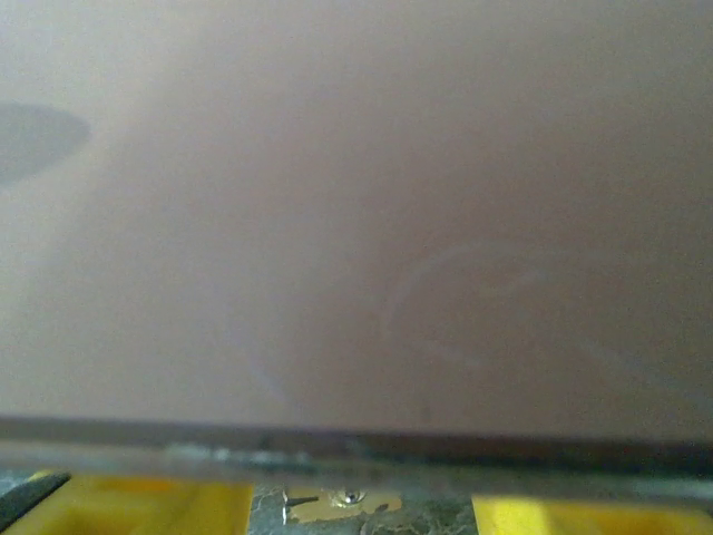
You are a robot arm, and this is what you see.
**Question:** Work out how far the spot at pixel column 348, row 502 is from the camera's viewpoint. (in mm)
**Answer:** 103

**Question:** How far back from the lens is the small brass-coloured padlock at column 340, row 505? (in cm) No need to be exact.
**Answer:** 10

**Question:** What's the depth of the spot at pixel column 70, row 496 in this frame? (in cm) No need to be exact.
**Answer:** 6

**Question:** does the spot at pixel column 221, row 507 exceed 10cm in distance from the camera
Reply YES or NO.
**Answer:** NO.

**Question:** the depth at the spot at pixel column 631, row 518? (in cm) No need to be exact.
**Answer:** 6

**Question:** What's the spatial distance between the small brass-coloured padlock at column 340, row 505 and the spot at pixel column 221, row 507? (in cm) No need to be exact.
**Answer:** 4

